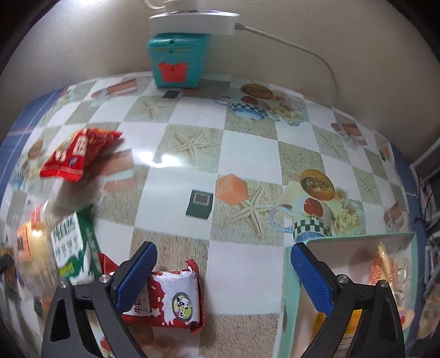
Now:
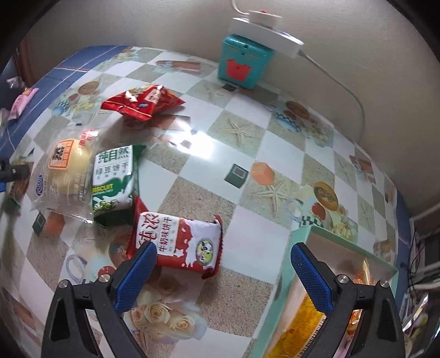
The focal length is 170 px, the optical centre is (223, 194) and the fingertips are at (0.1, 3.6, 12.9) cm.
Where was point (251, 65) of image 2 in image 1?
[186, 60]
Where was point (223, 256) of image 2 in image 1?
[210, 303]
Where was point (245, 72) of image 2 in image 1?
[182, 70]
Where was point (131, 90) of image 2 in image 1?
[60, 147]
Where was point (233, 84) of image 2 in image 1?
[175, 88]
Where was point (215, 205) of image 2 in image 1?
[185, 250]
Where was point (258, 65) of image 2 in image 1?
[193, 58]
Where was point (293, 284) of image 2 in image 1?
[300, 304]
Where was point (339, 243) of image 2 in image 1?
[346, 240]
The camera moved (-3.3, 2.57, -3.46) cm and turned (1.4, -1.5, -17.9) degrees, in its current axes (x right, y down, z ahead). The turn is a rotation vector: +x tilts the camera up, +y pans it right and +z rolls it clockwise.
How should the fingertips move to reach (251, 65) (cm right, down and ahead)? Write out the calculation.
Match in image 1: (186, 60)
Lens distortion: too large to triangulate
Depth by eye ≈ 20.6 cm
Right of the camera ≈ 4.5 cm
Down from the camera ≈ -20.1 cm
From the fingertips = (right, down, depth) − fingertips = (4.5, -20.1, 20.6) − (0.1, 3.6, 12.9) = (4.4, -23.7, 7.7) cm
Between the fingers? no
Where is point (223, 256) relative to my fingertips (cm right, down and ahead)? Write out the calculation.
Match in image 1: (210, 303)
Lens distortion: too large to triangulate
Depth by eye ≈ 14.5 cm
Right of the camera ≈ 0.1 cm
Down from the camera ≈ 5.6 cm
From the fingertips = (right, down, depth) − fingertips = (0.1, 5.6, 14.5) − (0.1, 3.6, 12.9) = (0.0, 2.0, 1.6) cm
Between the fingers? no
